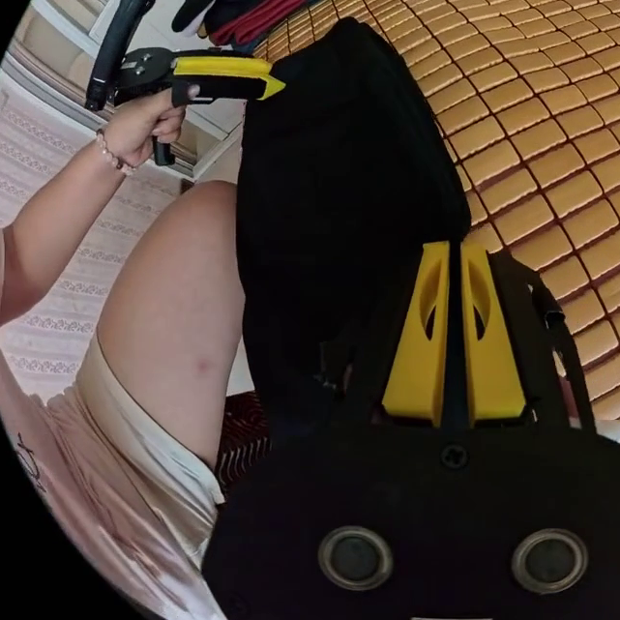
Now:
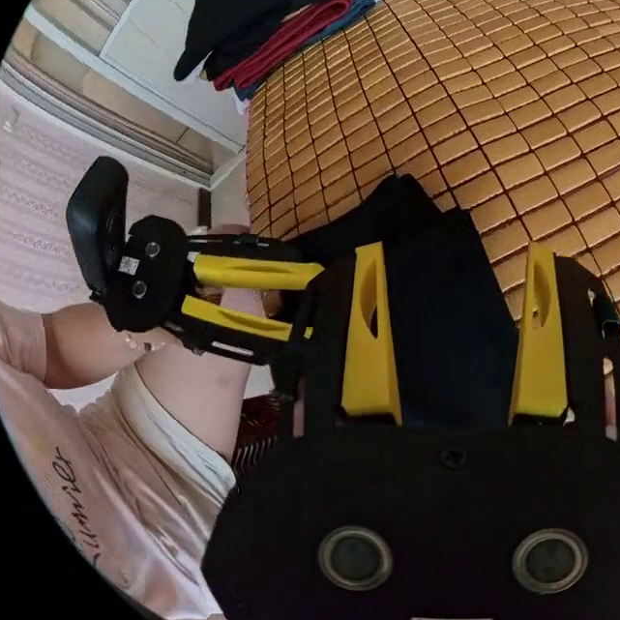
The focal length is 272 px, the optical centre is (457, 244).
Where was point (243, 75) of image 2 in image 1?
[244, 28]
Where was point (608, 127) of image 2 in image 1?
out of view
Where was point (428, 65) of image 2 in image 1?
[455, 10]
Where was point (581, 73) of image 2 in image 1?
[607, 24]
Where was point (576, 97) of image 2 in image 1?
[606, 42]
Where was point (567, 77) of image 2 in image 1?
[594, 26]
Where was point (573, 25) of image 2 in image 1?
out of view
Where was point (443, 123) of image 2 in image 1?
[477, 56]
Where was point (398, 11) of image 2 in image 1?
out of view
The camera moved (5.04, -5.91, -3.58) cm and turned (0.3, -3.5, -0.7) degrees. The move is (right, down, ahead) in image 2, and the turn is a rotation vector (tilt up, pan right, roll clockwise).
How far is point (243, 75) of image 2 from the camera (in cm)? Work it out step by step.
Same point in image 1: (244, 28)
Lens distortion: too large to triangulate
Estimated depth ~ 33.2 cm
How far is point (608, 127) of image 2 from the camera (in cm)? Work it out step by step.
Same point in image 1: out of view, so can't triangulate
Estimated depth ~ 23.0 cm
